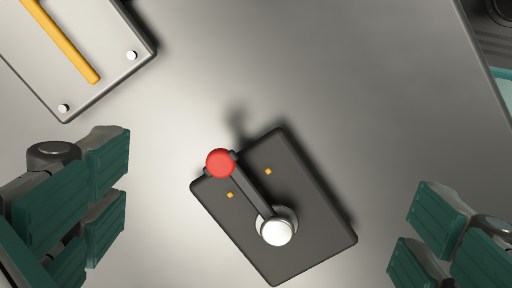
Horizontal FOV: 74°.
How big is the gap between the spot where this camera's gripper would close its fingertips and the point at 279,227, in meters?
0.21

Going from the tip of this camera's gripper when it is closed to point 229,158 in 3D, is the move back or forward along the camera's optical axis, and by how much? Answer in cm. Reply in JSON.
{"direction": "forward", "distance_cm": 16.1}

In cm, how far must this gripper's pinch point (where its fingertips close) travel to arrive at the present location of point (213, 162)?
16.8

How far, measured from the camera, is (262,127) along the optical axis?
36.4 cm

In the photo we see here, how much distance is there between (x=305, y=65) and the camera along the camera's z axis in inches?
13.43

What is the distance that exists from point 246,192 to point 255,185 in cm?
1.2

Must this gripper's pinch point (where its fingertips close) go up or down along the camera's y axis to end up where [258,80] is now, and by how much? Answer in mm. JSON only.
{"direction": "up", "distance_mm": 91}

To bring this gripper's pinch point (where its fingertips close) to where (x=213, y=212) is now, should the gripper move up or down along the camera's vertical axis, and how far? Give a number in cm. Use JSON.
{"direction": "down", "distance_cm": 4.9}

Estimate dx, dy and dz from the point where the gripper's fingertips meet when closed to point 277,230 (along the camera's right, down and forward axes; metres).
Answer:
(0.017, 0.062, 0.198)

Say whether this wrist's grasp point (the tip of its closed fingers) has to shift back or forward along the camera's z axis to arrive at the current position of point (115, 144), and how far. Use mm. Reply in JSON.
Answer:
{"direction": "back", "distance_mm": 23}

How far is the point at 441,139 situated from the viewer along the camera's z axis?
1.201ft

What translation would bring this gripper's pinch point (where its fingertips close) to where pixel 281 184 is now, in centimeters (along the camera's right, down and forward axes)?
(2.2, 1.7, 21.5)

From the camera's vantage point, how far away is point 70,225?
9.9 cm

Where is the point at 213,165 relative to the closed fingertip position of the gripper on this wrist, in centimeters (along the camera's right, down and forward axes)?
(-4.4, -0.7, 16.3)

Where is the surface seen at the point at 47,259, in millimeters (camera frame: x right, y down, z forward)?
(-62, 34, 100)

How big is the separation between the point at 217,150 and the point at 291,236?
120mm

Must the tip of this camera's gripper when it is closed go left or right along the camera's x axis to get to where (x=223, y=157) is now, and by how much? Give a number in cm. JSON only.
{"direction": "left", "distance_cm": 3.4}

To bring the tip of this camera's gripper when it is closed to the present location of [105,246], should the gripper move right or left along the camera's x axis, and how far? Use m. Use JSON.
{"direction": "left", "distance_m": 0.063}

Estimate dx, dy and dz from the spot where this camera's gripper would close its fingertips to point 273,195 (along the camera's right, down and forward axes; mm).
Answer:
(14, 29, 219)
